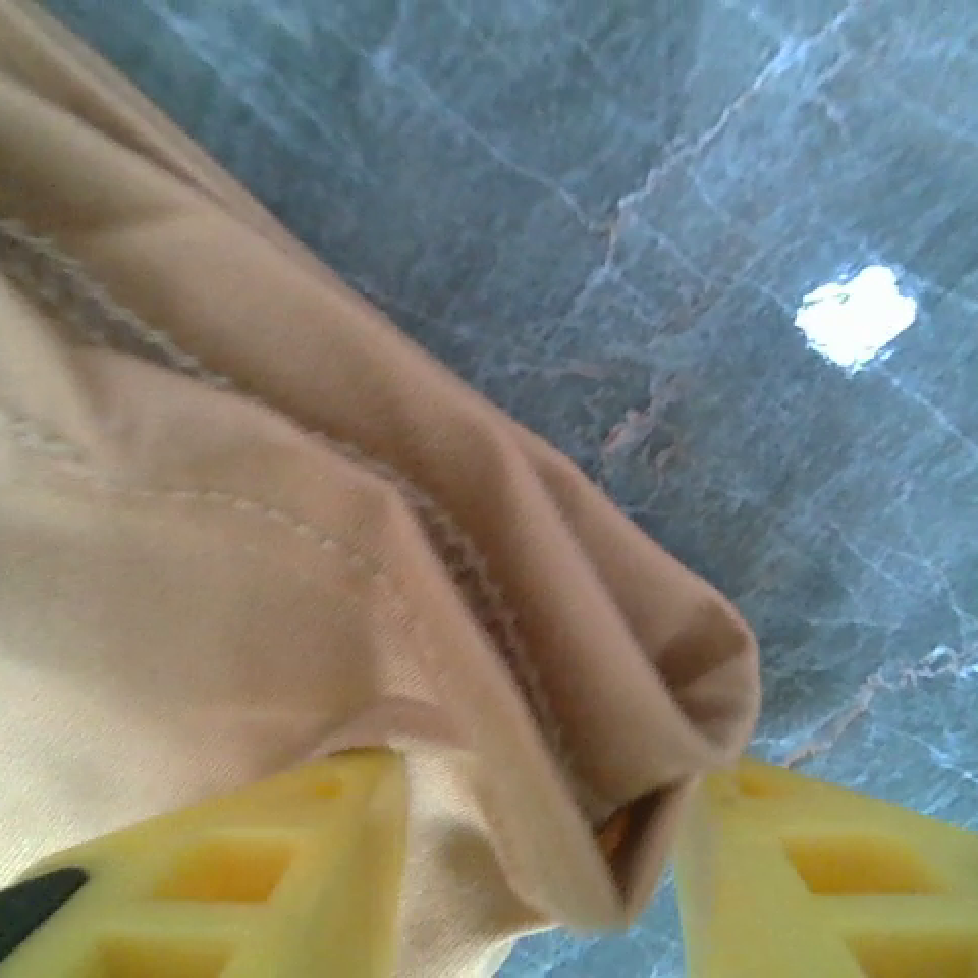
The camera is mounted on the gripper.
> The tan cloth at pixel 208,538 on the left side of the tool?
Yes.
